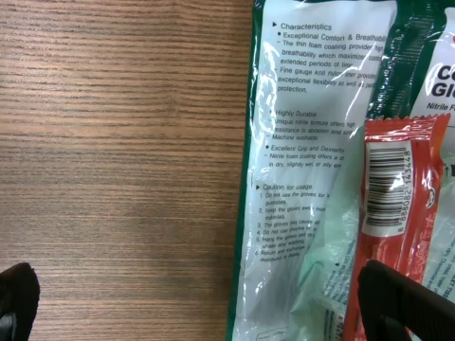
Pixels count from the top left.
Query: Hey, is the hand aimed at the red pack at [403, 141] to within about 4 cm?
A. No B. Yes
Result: A
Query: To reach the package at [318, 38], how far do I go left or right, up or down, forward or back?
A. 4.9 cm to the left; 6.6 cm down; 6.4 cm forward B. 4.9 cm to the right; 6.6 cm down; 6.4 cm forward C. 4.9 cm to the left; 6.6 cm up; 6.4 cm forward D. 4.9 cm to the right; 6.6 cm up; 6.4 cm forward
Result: D
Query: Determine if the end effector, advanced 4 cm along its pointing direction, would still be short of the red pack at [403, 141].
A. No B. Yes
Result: A
